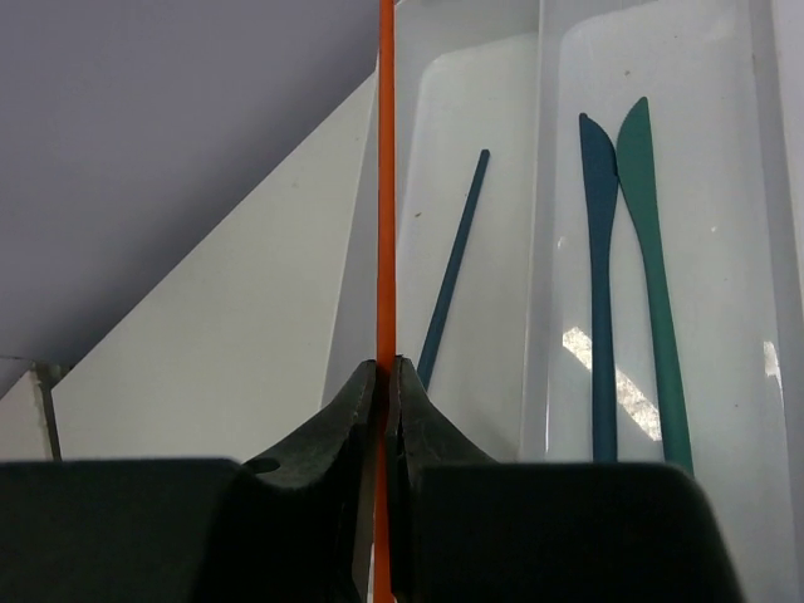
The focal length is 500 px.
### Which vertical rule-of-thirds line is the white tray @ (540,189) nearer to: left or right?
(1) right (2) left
1

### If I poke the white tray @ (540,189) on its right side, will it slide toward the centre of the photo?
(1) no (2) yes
2

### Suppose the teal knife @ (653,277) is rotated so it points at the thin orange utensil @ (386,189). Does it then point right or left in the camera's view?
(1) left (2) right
1

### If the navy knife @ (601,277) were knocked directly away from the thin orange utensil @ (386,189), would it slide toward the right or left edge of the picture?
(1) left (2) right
2

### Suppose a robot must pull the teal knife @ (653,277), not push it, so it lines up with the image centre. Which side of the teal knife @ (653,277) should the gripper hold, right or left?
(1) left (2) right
1

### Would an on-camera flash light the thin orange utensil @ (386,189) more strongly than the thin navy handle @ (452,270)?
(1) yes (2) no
1

